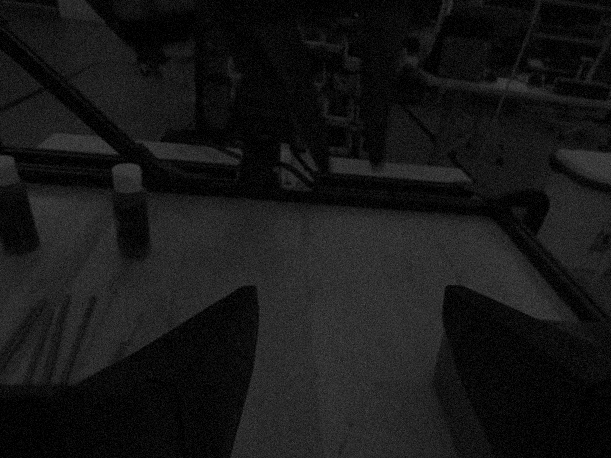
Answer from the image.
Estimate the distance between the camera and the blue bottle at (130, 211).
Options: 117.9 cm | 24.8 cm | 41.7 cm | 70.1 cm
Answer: 41.7 cm
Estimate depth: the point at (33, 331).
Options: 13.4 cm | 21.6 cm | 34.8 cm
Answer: 34.8 cm
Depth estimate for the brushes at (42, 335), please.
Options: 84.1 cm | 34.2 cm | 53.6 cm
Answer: 34.2 cm
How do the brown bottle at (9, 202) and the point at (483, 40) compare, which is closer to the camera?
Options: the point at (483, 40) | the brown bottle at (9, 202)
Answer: the brown bottle at (9, 202)
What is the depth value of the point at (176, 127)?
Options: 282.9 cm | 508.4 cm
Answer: 282.9 cm
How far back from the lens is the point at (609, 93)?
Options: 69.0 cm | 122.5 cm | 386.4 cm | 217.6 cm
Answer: 217.6 cm
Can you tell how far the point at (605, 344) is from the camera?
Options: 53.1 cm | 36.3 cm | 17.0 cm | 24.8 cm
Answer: 36.3 cm
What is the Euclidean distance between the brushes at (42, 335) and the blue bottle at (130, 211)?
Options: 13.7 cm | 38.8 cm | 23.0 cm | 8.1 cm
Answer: 13.7 cm
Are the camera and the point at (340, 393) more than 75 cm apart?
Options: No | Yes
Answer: No
